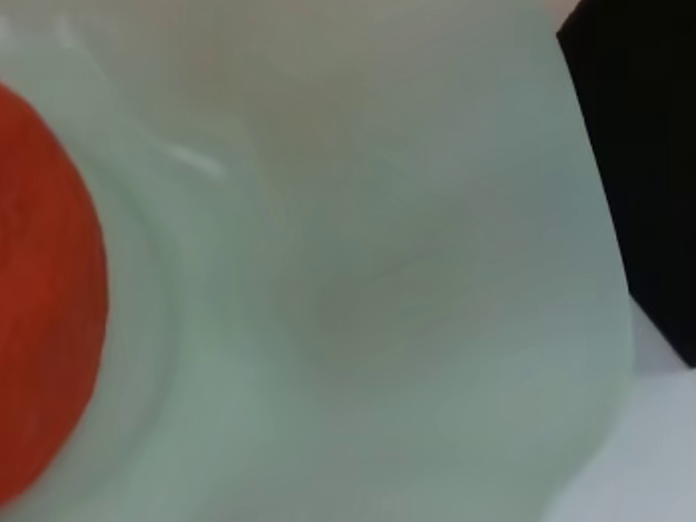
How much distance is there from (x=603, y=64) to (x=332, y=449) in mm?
93

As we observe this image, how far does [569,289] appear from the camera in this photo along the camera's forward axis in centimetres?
21.7

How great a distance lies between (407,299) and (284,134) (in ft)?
0.152

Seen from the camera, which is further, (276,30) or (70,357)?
(276,30)

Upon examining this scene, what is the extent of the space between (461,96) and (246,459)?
3.14 inches

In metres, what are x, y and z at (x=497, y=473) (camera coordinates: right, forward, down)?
(0.025, 0.204, 0.035)

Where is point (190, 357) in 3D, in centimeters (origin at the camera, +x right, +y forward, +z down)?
(-3.0, 23.1, 1.8)

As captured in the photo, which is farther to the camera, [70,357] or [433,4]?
[433,4]

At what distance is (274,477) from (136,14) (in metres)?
0.102

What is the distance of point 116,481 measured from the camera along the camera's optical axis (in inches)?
8.45

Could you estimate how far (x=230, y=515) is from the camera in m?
0.215

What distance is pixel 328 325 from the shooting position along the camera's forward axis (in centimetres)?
23.6

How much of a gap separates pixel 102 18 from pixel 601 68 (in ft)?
0.333

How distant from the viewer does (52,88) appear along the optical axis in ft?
0.815

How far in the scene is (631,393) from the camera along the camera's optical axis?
0.269m

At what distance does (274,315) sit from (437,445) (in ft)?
0.148

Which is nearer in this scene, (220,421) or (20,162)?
(20,162)

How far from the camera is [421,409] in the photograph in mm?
218

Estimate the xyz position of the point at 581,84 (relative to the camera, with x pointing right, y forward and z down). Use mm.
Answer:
(46, 254, -35)

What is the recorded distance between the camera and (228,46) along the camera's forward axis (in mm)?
254

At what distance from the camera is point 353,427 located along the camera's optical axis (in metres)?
0.222
